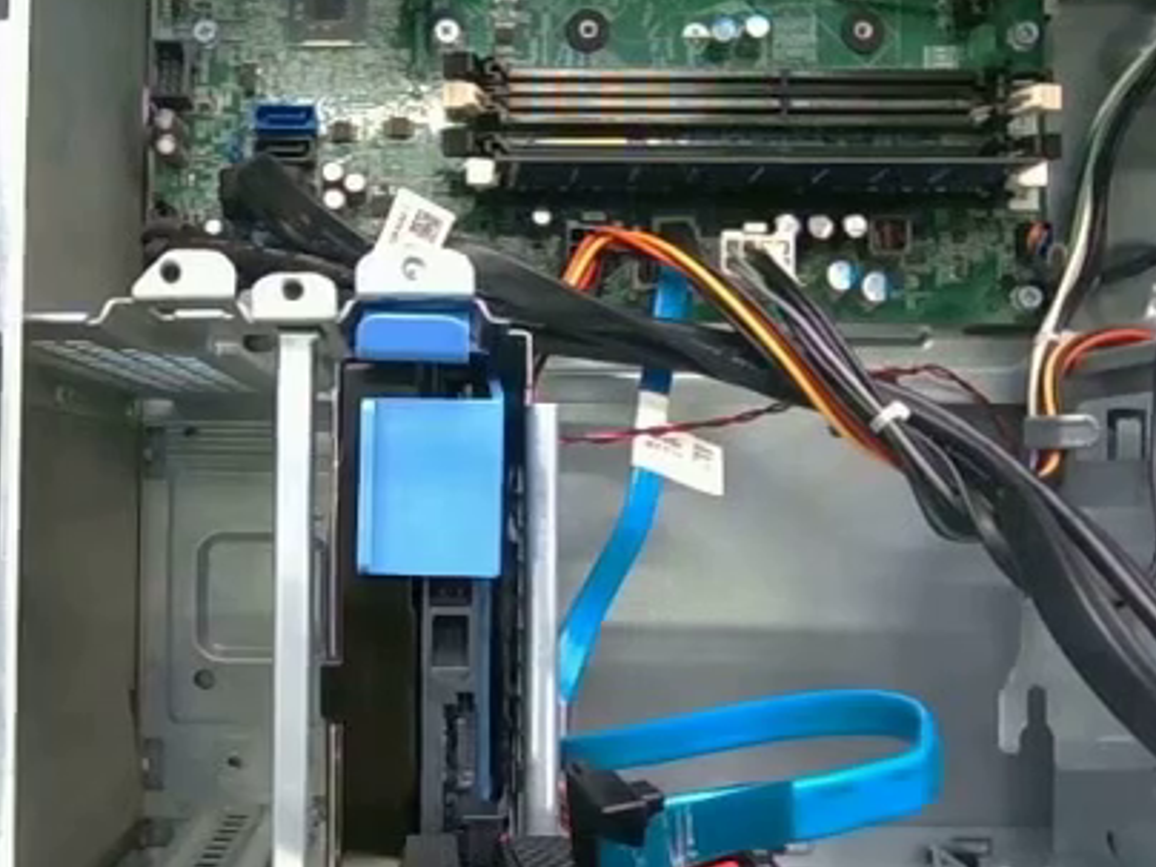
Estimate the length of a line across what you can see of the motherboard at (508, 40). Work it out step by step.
Actual size ~ 24.0 cm
Edge pixels: (155, 40), (1042, 40)
Apparent size = 1042 - 155 = 887 px
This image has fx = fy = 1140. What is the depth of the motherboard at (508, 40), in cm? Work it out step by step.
Depth = focal length * actual size / apparent size = 1140 * 24.0 / 887 = 30.8 cm
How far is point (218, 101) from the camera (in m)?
0.31
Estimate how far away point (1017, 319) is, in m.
0.30
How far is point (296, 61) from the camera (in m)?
0.31
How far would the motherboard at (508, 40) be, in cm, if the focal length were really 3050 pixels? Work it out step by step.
Depth = focal length * actual size / apparent size = 3050 * 24.0 / 887 = 82.5 cm
